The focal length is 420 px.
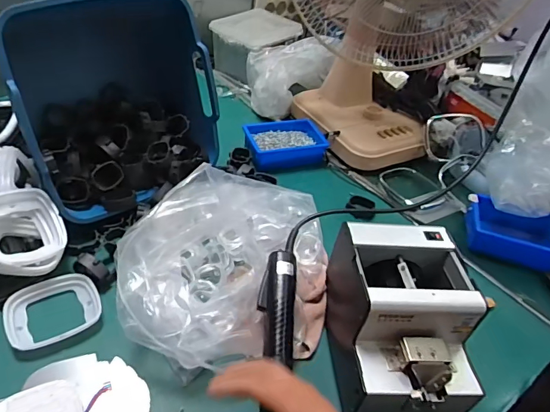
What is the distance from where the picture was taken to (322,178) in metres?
0.819

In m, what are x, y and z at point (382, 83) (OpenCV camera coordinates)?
(0.238, -0.272, 0.955)

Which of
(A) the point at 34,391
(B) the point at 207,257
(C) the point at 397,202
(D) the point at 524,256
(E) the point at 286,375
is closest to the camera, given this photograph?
(E) the point at 286,375

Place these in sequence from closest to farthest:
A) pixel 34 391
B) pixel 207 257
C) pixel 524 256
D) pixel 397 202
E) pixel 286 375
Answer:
pixel 286 375
pixel 34 391
pixel 207 257
pixel 524 256
pixel 397 202

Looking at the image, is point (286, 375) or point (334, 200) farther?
point (334, 200)

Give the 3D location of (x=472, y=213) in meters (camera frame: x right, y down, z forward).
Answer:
(0.325, 0.012, 0.719)

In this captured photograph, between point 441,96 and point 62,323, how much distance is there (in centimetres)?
85.8

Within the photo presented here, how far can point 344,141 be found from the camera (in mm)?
850

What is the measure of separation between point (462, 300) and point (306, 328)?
0.609ft

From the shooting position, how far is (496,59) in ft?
3.732

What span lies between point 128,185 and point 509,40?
3.267ft

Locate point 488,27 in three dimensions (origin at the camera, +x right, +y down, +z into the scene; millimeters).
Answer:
(389, -327, 797)

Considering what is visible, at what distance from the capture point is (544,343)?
1.930 feet

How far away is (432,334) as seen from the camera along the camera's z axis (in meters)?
0.452

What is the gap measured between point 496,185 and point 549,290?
0.191 meters

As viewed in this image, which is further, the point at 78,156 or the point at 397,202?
the point at 397,202

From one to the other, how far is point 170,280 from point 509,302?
0.484 m

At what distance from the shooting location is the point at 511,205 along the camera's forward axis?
699mm

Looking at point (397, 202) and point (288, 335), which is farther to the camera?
point (397, 202)

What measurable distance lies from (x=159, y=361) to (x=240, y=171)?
1.155ft

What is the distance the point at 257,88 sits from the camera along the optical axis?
0.925 meters

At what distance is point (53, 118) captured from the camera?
636 mm

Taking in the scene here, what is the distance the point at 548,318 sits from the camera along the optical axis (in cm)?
61.7
